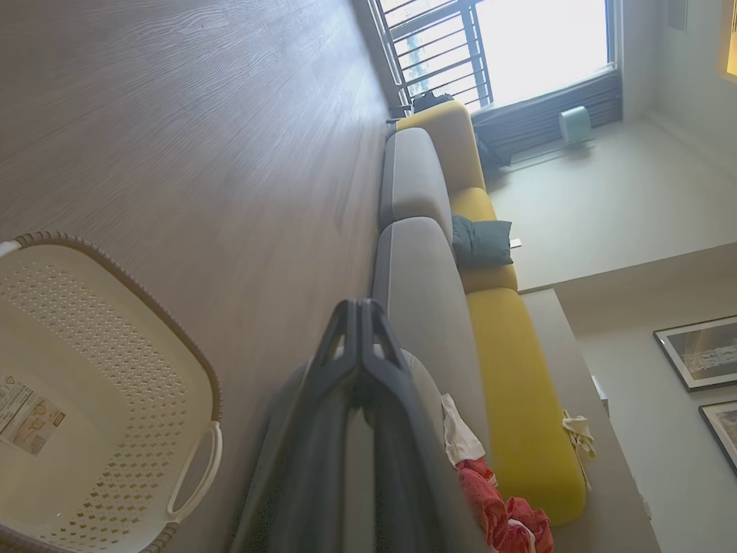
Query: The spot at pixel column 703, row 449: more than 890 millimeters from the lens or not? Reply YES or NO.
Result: YES
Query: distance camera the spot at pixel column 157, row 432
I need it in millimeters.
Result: 476 millimeters
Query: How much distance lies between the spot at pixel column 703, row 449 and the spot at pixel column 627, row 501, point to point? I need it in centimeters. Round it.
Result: 71 centimeters
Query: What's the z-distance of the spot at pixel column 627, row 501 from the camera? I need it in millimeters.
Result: 1367 millimeters
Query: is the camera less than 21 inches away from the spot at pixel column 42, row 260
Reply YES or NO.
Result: YES
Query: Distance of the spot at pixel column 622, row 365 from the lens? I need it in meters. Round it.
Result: 2.12 meters
